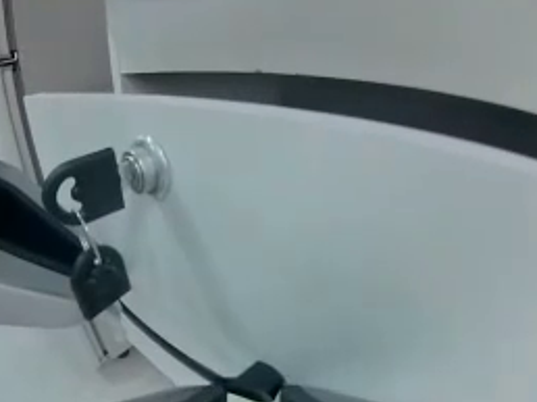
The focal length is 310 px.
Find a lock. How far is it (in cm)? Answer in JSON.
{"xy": [144, 167], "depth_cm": 11.1}
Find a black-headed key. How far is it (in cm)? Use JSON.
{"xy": [86, 190], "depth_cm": 11.5}
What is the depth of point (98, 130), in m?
0.128
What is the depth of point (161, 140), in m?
0.108
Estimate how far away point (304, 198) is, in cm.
8.3
